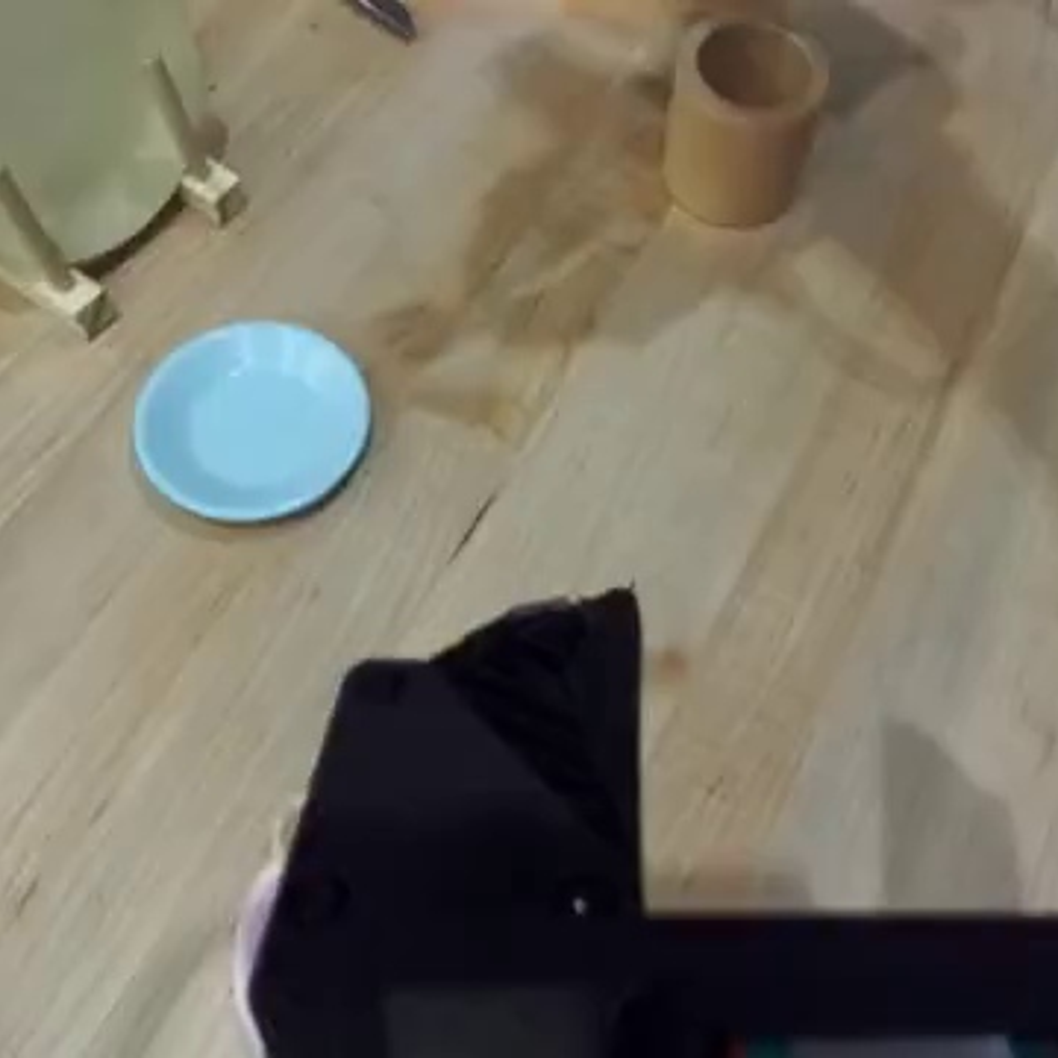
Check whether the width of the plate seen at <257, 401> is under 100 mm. yes
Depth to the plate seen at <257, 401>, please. 14.8 in
